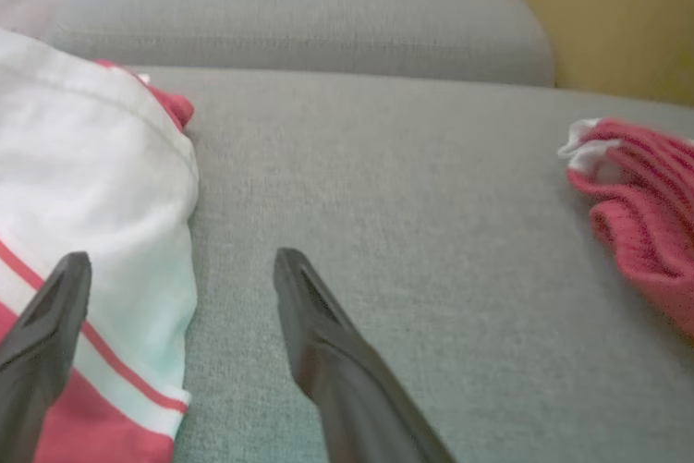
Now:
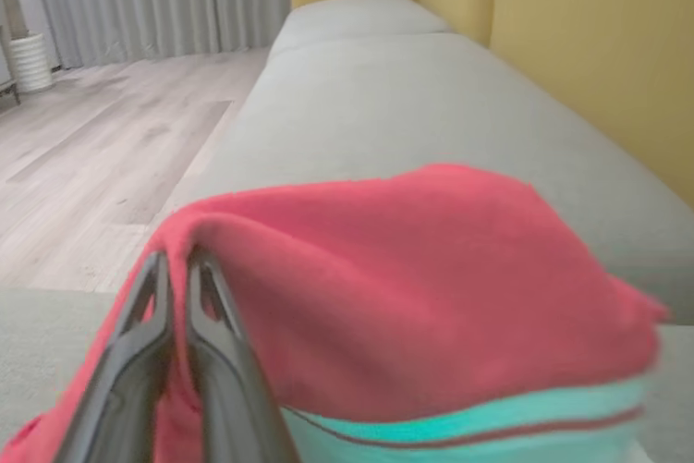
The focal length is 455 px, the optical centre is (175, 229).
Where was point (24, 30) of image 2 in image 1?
out of view
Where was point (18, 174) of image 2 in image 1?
out of view
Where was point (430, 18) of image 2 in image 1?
out of view
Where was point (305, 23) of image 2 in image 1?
out of view
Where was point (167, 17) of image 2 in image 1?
out of view
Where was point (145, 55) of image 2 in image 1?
out of view
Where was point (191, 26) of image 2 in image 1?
out of view
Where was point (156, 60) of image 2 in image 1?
out of view
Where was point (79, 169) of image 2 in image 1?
out of view
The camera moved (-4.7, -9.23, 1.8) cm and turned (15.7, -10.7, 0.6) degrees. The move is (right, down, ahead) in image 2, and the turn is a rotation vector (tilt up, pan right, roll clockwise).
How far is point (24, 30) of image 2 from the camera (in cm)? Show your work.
Same point in image 1: out of view, so can't triangulate
Depth by eye ≈ 312.5 cm
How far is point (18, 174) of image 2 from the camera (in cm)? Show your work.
Same point in image 1: out of view, so can't triangulate
Depth by eye ≈ 180.5 cm
